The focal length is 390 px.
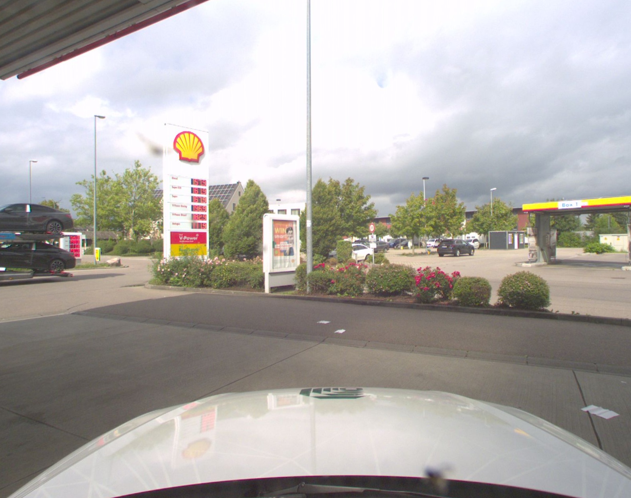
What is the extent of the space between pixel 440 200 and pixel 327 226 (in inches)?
793

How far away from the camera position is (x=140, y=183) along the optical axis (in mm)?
64419

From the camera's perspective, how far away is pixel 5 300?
1259 centimetres

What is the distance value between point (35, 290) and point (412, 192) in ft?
103

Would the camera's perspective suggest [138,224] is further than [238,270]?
Yes

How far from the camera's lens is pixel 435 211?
41.8 meters

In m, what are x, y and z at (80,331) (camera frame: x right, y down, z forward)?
(-4.52, 1.55, 7.59)

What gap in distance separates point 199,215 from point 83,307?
8.23 metres

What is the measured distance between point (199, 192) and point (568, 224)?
241ft

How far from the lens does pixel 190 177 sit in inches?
703

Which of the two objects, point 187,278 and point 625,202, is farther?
point 625,202

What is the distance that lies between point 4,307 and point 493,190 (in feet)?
176

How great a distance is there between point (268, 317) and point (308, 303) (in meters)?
2.15

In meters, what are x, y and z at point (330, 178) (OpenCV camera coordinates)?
(1.25, -5.85, 32.04)

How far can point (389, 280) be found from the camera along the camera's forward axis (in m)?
10.2

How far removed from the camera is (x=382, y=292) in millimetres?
10770

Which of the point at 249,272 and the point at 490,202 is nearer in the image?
the point at 249,272

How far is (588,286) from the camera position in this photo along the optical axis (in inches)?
535

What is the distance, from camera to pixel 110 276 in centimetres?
2231

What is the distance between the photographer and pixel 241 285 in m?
14.0

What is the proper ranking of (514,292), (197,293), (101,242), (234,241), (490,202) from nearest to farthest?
(514,292) → (197,293) → (234,241) → (490,202) → (101,242)

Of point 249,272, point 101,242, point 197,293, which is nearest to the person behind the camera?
point 197,293

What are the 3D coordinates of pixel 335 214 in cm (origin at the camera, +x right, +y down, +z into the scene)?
(145, -239, 2700)
